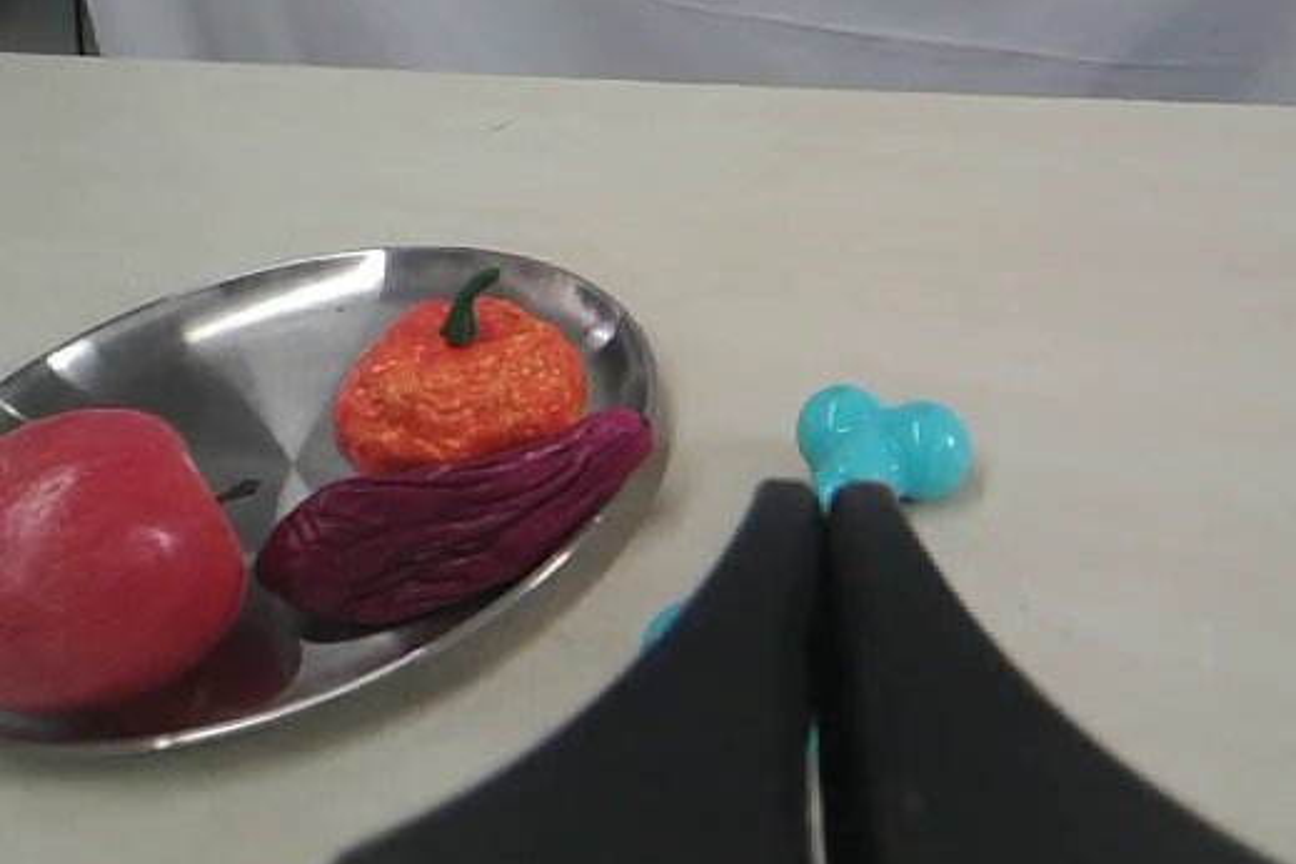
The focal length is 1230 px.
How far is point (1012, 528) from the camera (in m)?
0.391
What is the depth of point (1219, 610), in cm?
35.7
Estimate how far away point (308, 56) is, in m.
1.211
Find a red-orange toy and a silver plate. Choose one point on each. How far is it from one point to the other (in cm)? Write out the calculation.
Red-orange toy: at (468, 380), depth ≈ 39.4 cm
Silver plate: at (240, 360), depth ≈ 50.1 cm
Offset across the image ≈ 11.9 cm
Depth offset = 50.1 − 39.4 = 10.7 cm
Total distance = √(offset across the image² + depth offset²) = √(11.9² + 10.7²) = 16.0 cm
